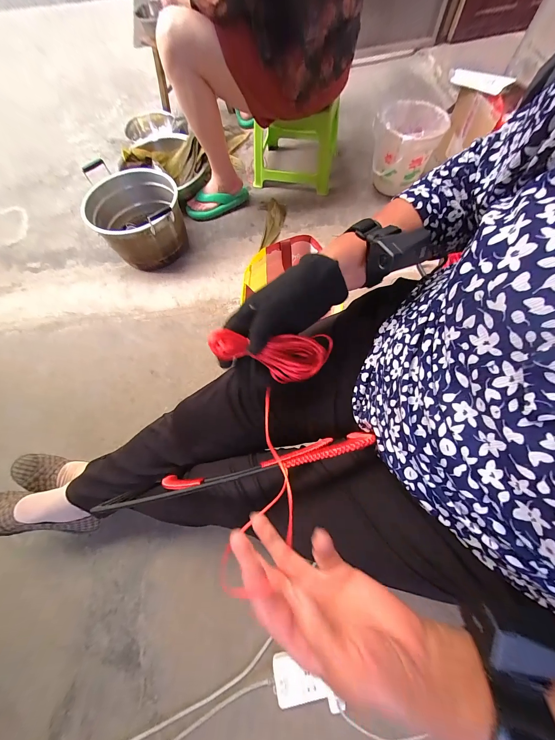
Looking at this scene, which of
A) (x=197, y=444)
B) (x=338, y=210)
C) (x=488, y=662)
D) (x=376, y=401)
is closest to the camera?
(x=488, y=662)

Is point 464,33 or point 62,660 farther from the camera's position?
point 464,33

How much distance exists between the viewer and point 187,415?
1.336 feet

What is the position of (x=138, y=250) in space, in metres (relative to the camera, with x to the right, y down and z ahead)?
(-0.472, -0.406, 0.931)

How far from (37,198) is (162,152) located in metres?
0.606

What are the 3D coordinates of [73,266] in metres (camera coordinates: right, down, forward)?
(-0.809, -0.412, 1.087)

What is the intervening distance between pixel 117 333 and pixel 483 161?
39.13 inches

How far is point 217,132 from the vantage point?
0.976m

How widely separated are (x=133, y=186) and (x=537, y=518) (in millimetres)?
1299

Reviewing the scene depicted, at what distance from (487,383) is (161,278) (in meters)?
1.074

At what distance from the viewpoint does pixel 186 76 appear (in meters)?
0.758

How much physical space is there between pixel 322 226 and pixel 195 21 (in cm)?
63.0

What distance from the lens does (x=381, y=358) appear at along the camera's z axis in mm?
299

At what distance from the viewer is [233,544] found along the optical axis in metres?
0.242

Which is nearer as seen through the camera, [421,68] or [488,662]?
[488,662]

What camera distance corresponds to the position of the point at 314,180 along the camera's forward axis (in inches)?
43.96

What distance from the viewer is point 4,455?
28.41 inches

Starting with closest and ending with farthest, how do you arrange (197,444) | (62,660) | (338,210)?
(197,444) < (62,660) < (338,210)

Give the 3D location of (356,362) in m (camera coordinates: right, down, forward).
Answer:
(0.109, -0.010, 0.377)

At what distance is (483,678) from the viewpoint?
19.3cm

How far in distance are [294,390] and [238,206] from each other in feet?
3.387

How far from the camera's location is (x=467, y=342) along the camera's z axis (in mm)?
198

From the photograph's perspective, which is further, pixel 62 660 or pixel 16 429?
pixel 16 429
